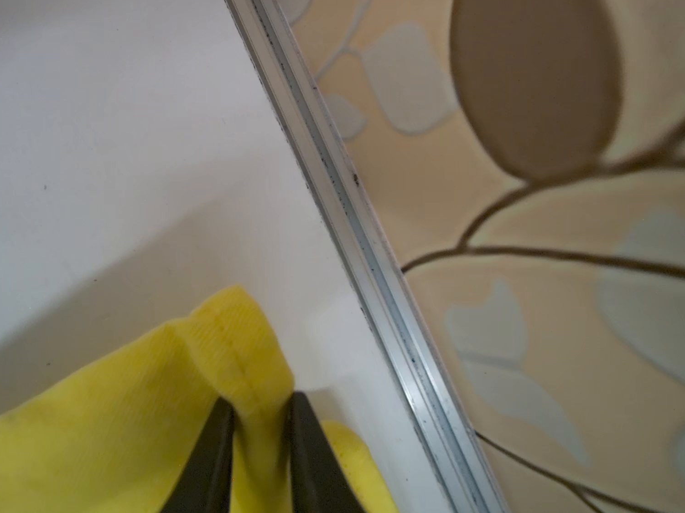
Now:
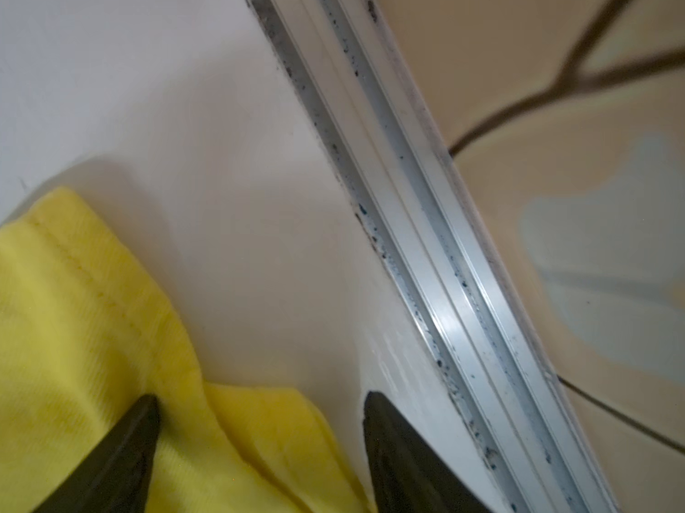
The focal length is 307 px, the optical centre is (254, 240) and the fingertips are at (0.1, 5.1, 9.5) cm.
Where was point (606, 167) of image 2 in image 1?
[484, 294]
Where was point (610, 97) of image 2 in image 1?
[482, 259]
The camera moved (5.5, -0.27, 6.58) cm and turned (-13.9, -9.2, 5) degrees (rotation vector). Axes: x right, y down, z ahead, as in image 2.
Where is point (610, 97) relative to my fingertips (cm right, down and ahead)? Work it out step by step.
In image 1: (482, 259)
Lens distortion: small, but non-square pixels can throw off triangulation
Estimated depth ≈ 9.1 cm
Right of the camera ≈ 10.6 cm
Down from the camera ≈ -4.0 cm
From the fingertips = (right, down, depth) - fingertips = (10.6, -4.0, 9.1) - (0.1, 5.1, 9.5) = (10.5, -9.1, -0.4) cm
Between the fingers? no
